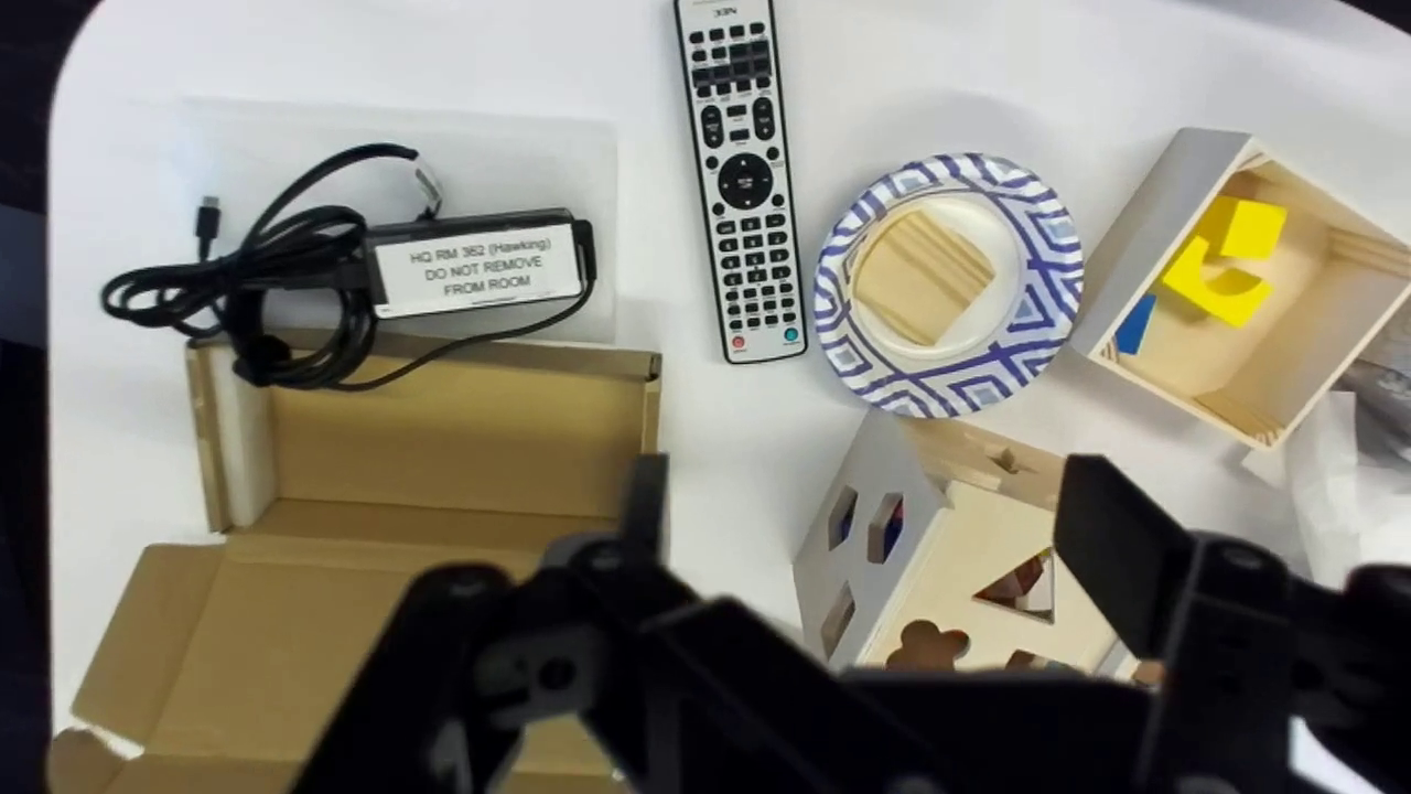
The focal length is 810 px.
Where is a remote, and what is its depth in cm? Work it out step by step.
Position in the image: (744, 189)
Endpoints: (700, 184), (789, 171)
Size in the image = sqrt((789 - 700)^2 + (184 - 171)^2) = 90 px
Real size: about 5.0 cm
Distance = focal length * real size / size in the image = 810 * 5.0 / 90 = 45.0 cm
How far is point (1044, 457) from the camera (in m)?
0.52
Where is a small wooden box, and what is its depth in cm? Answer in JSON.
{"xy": [1312, 321], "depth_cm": 48.0}
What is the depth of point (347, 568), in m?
0.48
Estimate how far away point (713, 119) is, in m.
0.43
